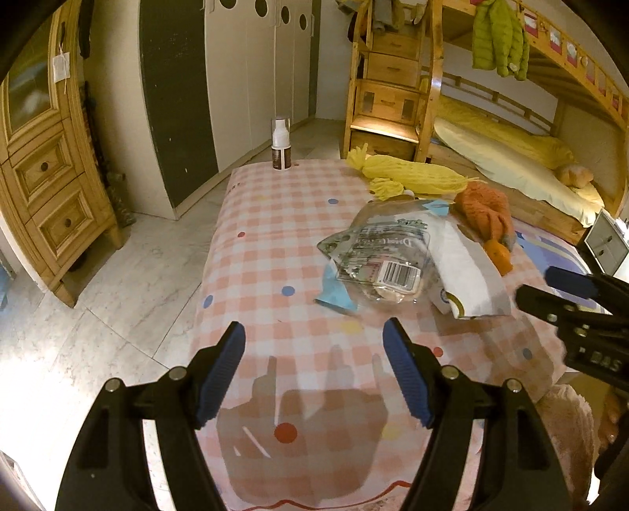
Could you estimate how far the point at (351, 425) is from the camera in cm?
13.5 cm.
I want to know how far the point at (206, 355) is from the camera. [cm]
8.3 cm.
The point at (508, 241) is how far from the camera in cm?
23.2 cm.
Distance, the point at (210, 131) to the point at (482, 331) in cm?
128.6 cm.
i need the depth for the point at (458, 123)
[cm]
149.9 cm.
